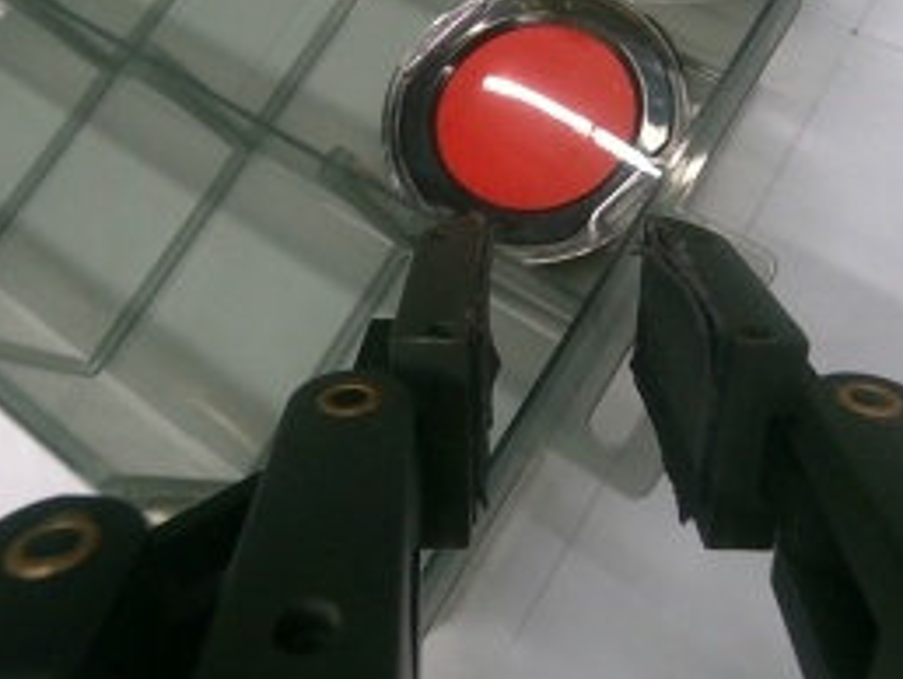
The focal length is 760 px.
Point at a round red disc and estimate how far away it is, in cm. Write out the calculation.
Location: (537, 110)
Edges: (435, 117), (638, 117)
Size in the image = 638 - 435 = 203 px
True size ≈ 4.0 cm
Distance = focal length * true size / size in the image = 760 * 4.0 / 203 = 15.0 cm
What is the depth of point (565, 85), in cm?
15.0
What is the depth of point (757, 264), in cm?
14.7
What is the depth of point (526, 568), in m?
0.14
